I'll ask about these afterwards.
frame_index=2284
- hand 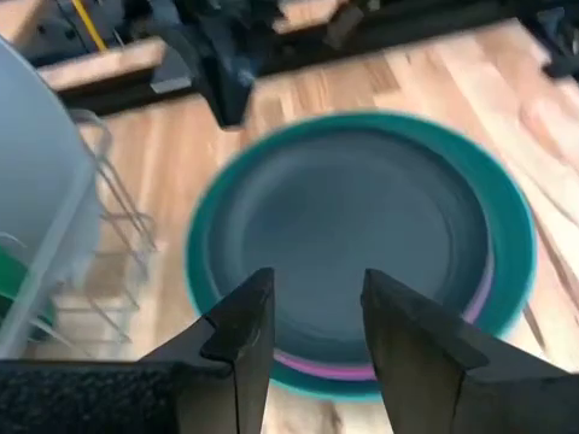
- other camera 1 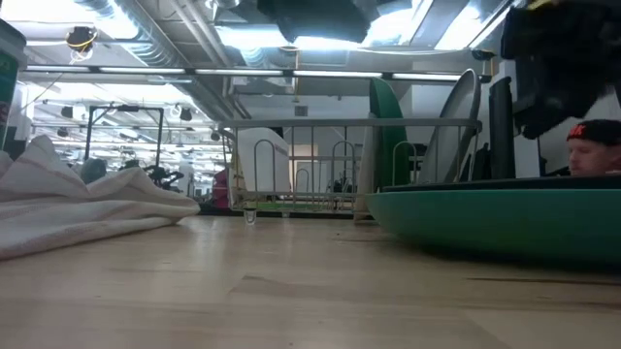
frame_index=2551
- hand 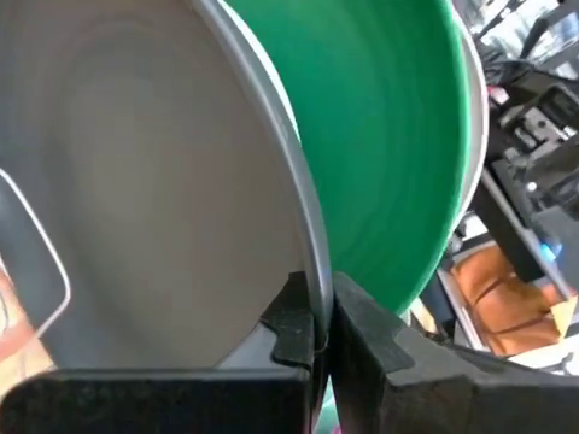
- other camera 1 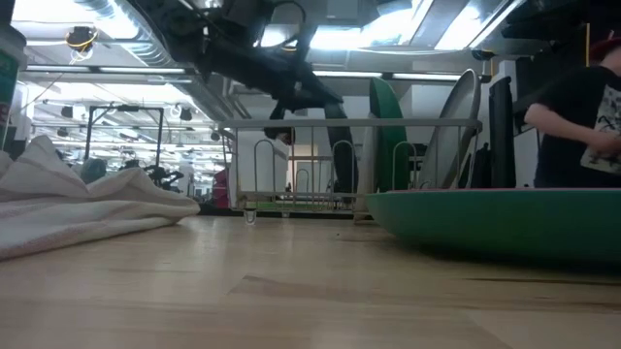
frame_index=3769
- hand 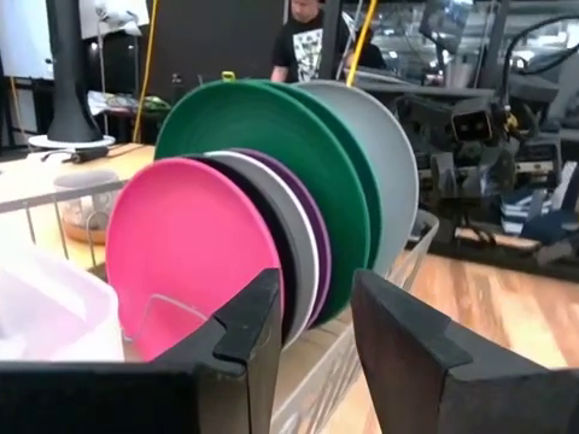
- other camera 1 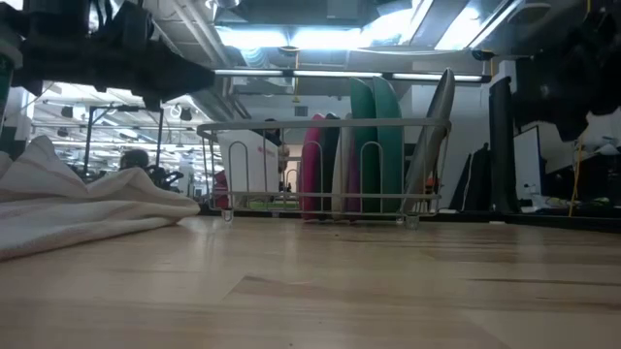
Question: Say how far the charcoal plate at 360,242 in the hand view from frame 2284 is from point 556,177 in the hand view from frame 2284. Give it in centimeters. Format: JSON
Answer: {"answer_cm": 18}

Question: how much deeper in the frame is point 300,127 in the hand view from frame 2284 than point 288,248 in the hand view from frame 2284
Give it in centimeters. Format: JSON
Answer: {"answer_cm": 5}

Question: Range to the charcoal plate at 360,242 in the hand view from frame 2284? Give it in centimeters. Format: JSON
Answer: {"answer_cm": 29}

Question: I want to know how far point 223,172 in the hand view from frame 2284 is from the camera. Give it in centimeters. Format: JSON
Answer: {"answer_cm": 34}

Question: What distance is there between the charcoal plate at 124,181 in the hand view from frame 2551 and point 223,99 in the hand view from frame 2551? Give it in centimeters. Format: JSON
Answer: {"answer_cm": 6}

